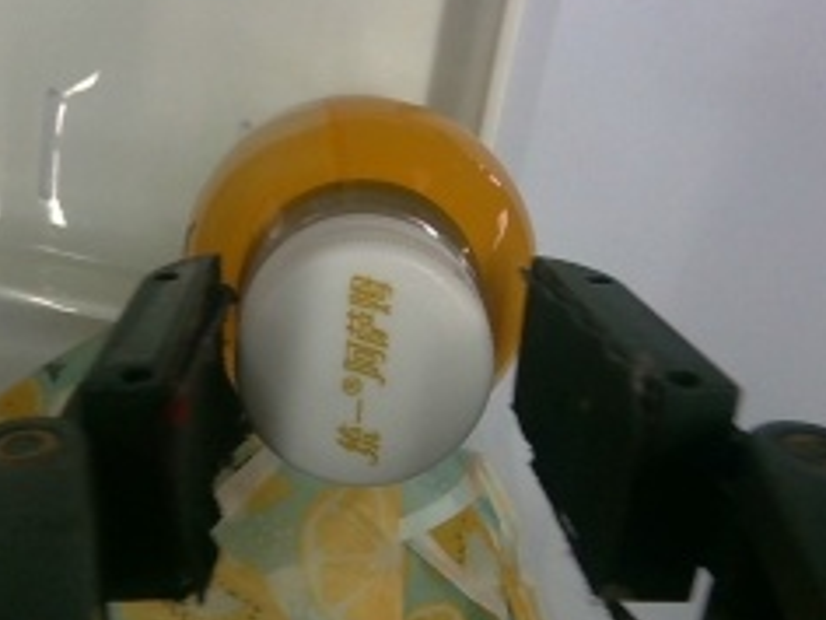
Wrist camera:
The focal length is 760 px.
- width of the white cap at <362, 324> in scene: 3.2 centimeters
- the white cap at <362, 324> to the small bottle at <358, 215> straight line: 1.4 centimeters
